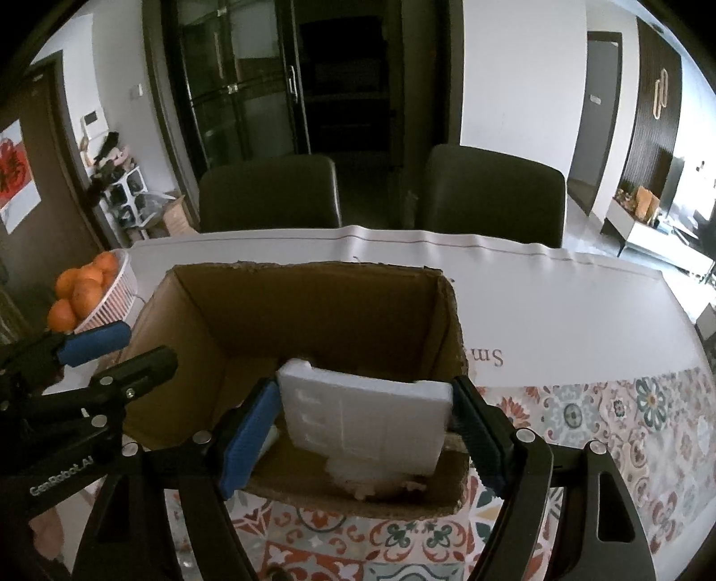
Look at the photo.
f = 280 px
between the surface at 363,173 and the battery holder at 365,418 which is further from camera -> The surface at 363,173.
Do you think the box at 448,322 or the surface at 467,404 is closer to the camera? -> The surface at 467,404.
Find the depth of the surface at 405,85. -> 100 centimeters.
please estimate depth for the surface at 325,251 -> 45 centimeters.
